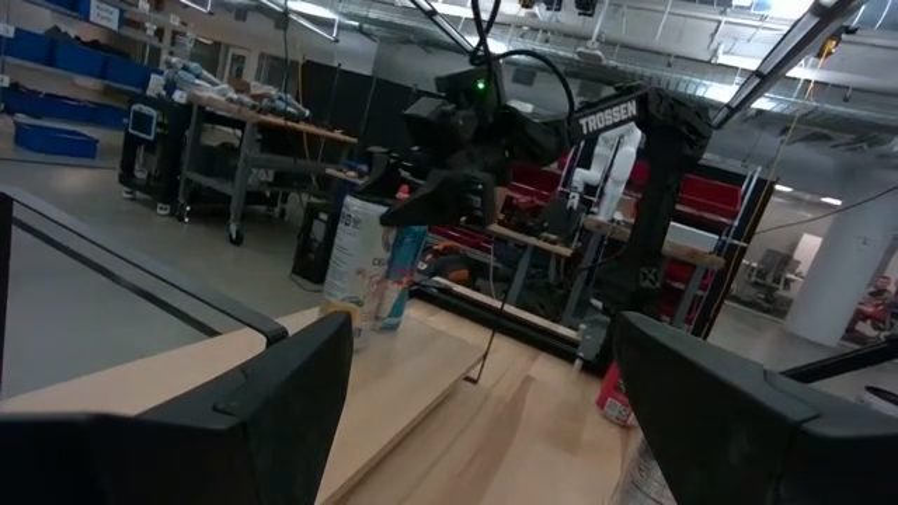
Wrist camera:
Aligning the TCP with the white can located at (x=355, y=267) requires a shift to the left.
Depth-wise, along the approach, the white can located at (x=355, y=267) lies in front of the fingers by 31.3 centimetres.
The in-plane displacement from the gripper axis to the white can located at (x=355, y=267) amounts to 10.4 centimetres to the left and 10.4 centimetres down.
